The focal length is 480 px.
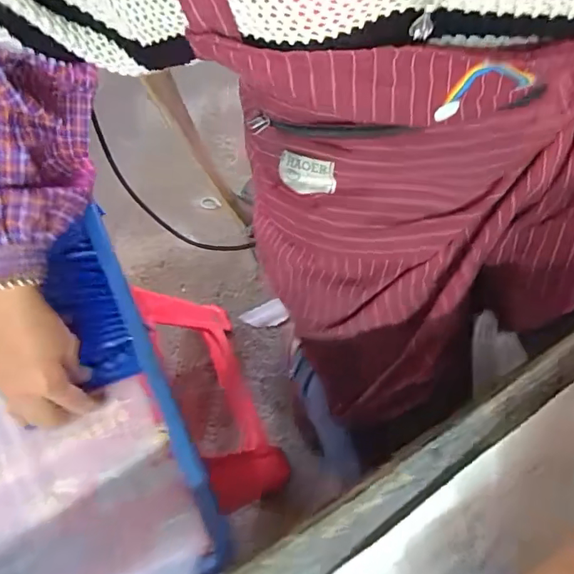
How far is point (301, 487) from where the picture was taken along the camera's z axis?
2.967 ft

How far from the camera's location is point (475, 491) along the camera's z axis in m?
0.298

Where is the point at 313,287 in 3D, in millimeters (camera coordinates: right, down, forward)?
(25, -3, 456)

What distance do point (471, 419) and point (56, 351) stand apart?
330mm

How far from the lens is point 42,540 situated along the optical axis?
1.468 feet

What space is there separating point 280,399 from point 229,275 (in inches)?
10.60

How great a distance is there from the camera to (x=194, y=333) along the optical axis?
931mm

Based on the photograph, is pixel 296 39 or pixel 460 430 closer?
pixel 296 39

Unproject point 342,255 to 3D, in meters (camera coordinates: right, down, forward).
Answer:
(0.051, -0.032, 0.436)

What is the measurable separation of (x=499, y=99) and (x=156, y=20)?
228mm

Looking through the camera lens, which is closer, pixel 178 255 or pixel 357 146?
pixel 357 146

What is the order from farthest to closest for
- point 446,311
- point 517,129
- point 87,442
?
point 87,442, point 446,311, point 517,129

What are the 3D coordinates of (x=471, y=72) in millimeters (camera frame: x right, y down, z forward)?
(112, -131, 281)

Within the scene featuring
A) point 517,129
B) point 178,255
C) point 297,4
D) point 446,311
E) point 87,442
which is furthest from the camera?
point 178,255

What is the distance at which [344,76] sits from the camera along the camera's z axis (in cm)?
31.5

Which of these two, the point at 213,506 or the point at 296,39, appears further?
the point at 213,506

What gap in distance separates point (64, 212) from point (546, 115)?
39.9 centimetres

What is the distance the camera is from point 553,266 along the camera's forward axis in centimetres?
38.8

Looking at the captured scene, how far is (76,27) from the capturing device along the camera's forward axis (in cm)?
28.4

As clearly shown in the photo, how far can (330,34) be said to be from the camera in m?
0.230

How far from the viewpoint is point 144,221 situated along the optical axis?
96.9 centimetres

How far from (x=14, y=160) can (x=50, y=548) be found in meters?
0.340

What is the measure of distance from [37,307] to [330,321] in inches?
10.15
